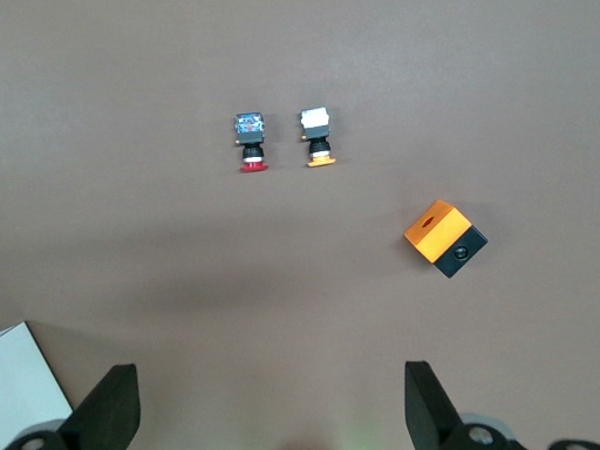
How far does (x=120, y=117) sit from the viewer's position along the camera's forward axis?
63.3 cm

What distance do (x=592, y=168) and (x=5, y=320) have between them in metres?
0.898

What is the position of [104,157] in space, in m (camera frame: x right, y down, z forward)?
(-0.280, -0.097, 0.645)

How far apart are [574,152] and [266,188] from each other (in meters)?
0.439

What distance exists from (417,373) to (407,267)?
0.541m

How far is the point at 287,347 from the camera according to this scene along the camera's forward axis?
2.296ft

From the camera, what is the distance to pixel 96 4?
60.2cm

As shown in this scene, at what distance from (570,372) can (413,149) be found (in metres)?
0.425

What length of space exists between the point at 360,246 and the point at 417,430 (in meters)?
0.535

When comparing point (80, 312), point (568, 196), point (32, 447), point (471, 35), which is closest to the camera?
point (32, 447)

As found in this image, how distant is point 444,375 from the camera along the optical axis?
705mm

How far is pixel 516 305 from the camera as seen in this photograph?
2.229 ft

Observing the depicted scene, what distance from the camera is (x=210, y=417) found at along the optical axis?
2.382 feet

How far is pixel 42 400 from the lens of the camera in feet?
2.180

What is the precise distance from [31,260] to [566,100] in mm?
807

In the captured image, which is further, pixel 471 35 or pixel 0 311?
pixel 0 311

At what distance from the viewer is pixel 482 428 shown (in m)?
0.107

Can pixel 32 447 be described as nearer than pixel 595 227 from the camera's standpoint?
Yes

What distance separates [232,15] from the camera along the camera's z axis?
1.974 feet

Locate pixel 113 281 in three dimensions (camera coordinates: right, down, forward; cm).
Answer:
(-28.0, 8.5, 68.2)

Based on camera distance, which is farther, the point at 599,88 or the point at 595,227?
the point at 595,227

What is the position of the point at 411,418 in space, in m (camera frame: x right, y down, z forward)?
(0.034, 0.060, 0.142)

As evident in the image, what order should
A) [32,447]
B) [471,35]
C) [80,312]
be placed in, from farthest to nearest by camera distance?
1. [80,312]
2. [471,35]
3. [32,447]
